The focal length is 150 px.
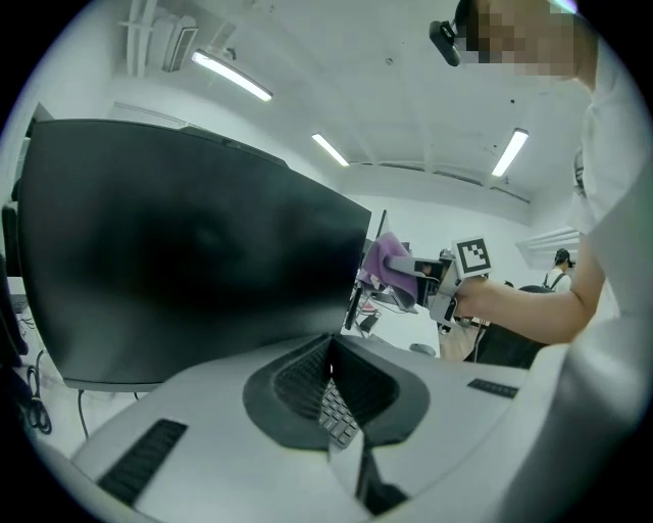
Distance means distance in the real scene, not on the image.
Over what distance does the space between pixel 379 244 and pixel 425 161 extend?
4021 millimetres

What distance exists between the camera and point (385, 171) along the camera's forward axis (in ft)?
13.020

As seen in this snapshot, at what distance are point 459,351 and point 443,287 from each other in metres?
2.744

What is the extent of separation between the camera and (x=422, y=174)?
3429 millimetres

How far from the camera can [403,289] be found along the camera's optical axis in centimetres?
28.9

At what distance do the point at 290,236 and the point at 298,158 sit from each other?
371.9 centimetres

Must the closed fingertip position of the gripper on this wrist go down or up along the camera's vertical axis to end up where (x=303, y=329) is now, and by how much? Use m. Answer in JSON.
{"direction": "down", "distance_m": 0.075}

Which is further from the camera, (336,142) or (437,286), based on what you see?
(336,142)

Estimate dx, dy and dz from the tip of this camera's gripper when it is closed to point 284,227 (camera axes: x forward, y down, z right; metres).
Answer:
(0.083, -0.096, -0.067)

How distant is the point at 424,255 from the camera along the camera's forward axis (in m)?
3.406

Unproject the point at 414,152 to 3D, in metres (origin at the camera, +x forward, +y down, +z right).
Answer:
(2.983, -2.574, 2.048)

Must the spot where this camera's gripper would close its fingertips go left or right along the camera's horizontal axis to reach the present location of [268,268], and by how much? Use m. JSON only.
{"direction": "left", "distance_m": 0.087}

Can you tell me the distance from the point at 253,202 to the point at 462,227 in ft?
14.194

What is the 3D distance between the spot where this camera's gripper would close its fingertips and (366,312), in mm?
769

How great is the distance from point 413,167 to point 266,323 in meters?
4.869

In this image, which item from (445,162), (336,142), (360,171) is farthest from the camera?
(360,171)

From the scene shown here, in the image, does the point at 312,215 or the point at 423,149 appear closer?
the point at 312,215

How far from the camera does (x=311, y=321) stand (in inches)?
10.91

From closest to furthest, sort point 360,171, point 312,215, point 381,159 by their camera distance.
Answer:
point 312,215 → point 381,159 → point 360,171

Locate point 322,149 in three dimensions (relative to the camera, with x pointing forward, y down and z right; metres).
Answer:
(3.561, -2.909, -0.169)

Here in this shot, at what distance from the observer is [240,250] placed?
16.3 centimetres

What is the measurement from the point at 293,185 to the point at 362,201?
4524 millimetres

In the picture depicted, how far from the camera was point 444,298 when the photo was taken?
0.227 metres

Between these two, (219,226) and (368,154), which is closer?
(219,226)

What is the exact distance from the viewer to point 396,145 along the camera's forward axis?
2.975 meters

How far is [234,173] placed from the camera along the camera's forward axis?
0.442 feet

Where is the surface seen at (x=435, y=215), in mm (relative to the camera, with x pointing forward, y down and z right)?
(3290, -1106, 2607)
